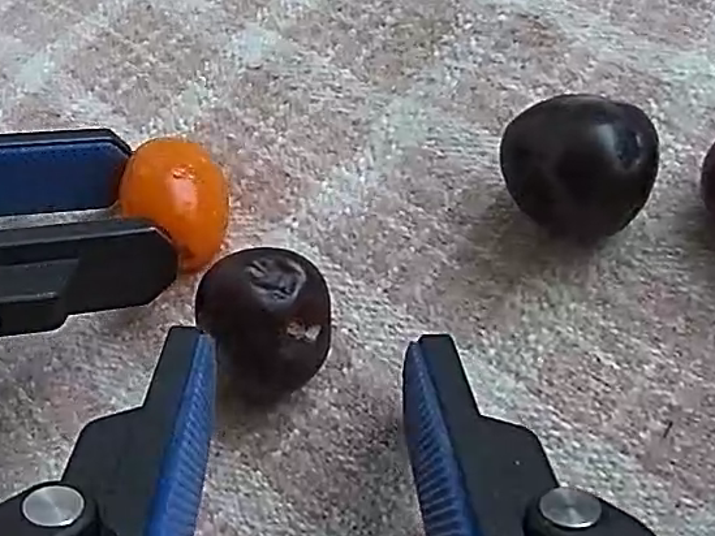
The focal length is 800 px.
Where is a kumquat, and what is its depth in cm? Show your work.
Pixel: (184, 195)
Endpoints: (131, 153), (224, 238)
Span in pixels = sqrt((224 - 131)^2 + (238 - 153)^2) = 126 px
Actual span: about 2.5 cm
Distance from the camera = focal length * actual span / span in pixels = 800 * 2.5 / 126 = 15.9 cm
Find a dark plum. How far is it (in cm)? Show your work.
Pixel: (265, 319)
Endpoints: (219, 261), (322, 364)
Span in pixels = sqrt((322 - 219)^2 + (364 - 261)^2) = 146 px
Actual span: about 2.5 cm
Distance from the camera = focal length * actual span / span in pixels = 800 * 2.5 / 146 = 13.7 cm
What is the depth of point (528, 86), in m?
0.159
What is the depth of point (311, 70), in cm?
18.2
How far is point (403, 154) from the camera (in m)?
0.160
